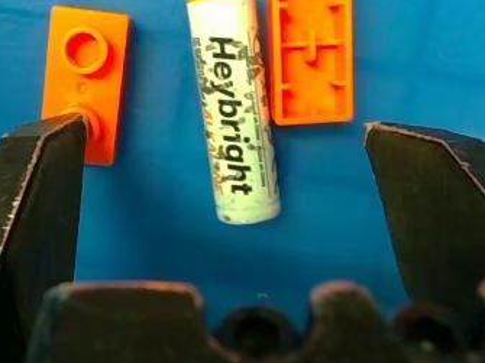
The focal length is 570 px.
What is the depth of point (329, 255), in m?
0.133
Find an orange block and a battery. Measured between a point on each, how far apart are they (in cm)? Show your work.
Orange block: at (87, 39), depth ≈ 11.7 cm
Battery: at (222, 13), depth ≈ 11.5 cm
Difference across the image ≈ 2.8 cm
Depth difference = 11.7 − 11.5 = 0.2 cm
Total distance = √(difference across the image² + depth difference²) = √(2.8² + 0.2²) = 2.8 cm
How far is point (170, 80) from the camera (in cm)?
12.6
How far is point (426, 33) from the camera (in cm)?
12.9
